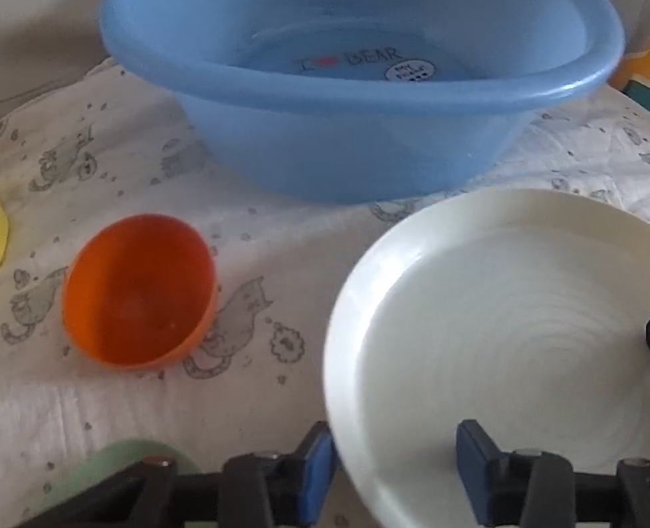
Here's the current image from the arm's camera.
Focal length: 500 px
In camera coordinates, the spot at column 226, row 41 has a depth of 321 mm.
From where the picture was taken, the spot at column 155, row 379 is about 196 mm away.
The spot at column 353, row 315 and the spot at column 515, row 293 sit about 66 mm from each other.
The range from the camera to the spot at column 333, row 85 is 157 mm.
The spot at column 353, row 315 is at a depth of 177 mm.
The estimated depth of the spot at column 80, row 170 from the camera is 287 mm.
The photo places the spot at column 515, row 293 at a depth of 186 mm.
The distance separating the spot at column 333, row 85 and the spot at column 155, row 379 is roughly 134 mm.
